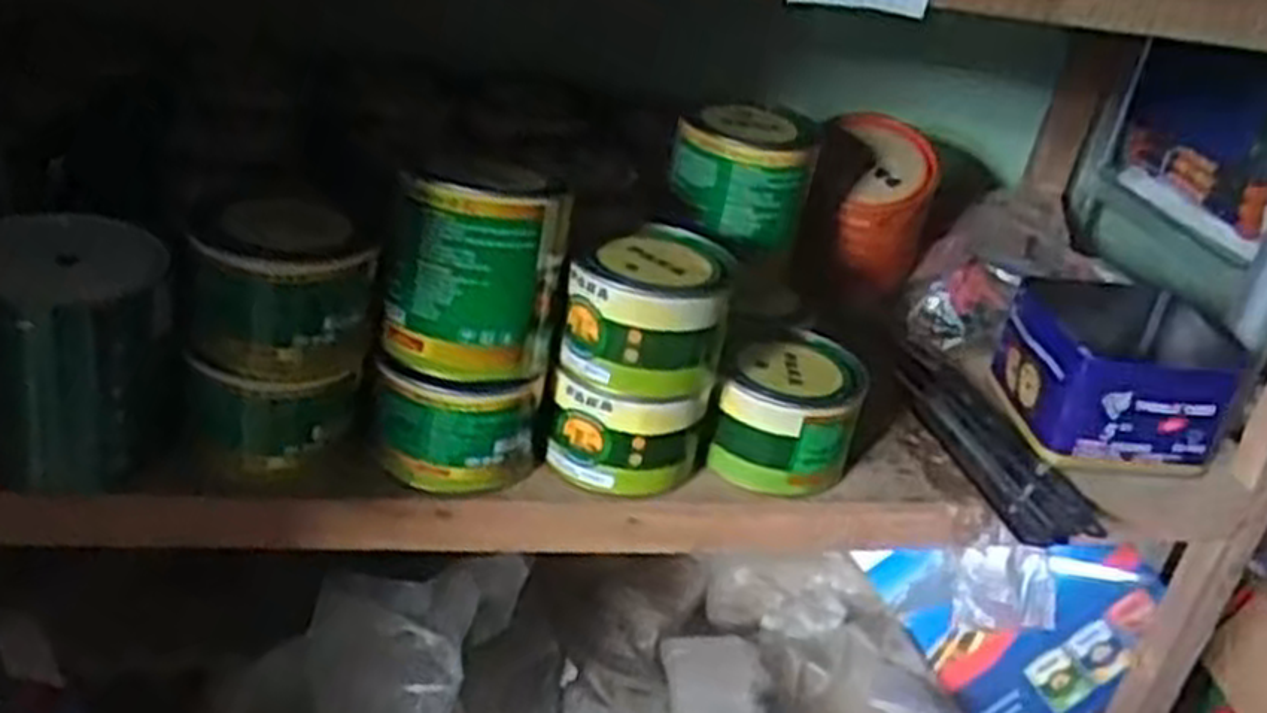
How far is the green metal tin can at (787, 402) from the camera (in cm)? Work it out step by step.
Edges: (808, 330), (770, 495)
True span ≈ 11.3 cm
Span in the image = √((808 - 770)² + (495 - 330)²) = 169 px
Focal length ≈ 1160 px
Depth = focal length · true span / span in the image = 1160 · 11.3 / 169 = 77.6 cm
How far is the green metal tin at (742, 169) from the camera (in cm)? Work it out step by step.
Edges: (667, 173), (813, 172)
True span ≈ 10.4 cm
Span in the image = √((813 - 667)² + (173 - 172)²) = 146 px
Depth = focal length · true span / span in the image = 1160 · 10.4 / 146 = 82.6 cm
